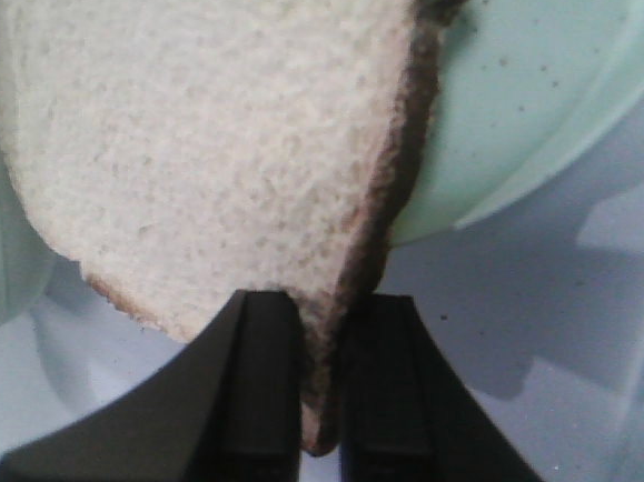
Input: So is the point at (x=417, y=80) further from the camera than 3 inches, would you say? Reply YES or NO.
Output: YES
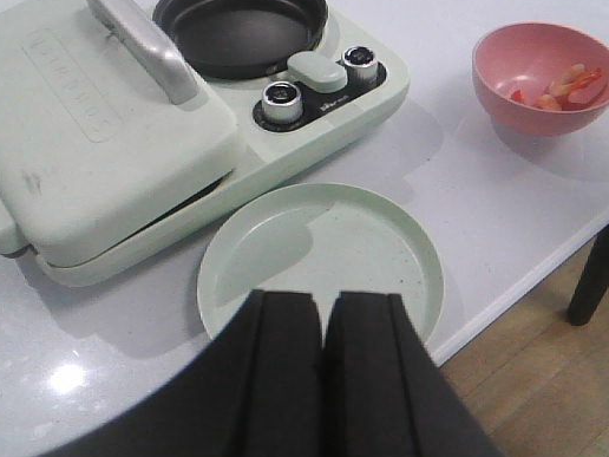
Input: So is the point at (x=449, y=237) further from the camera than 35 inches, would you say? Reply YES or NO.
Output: NO
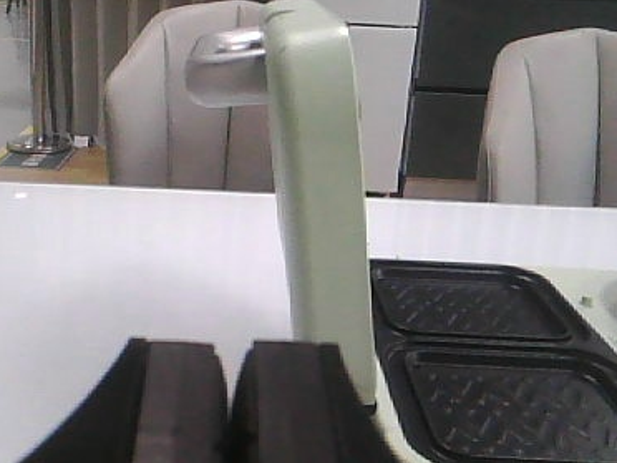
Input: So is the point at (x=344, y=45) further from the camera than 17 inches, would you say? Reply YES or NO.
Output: NO
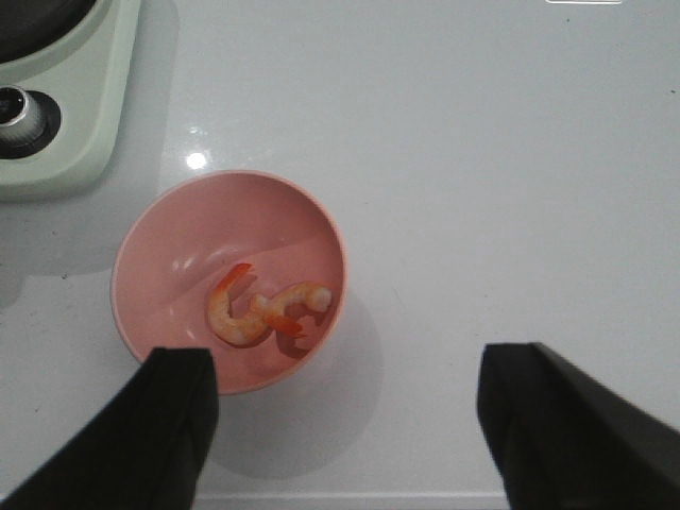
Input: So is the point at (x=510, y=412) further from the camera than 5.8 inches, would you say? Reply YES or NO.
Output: NO
